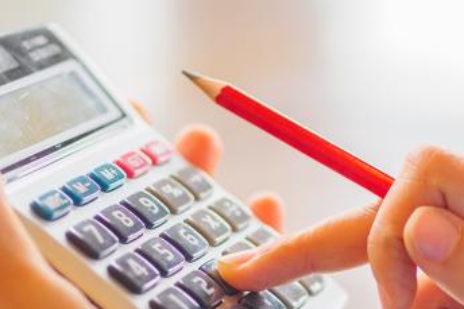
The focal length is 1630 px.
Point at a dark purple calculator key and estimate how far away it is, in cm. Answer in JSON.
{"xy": [92, 239], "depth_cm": 48.8}
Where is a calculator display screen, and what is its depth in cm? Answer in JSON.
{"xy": [33, 114], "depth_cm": 53.1}
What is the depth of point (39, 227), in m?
0.485
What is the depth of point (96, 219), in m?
0.501
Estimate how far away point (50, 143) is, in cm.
52.5
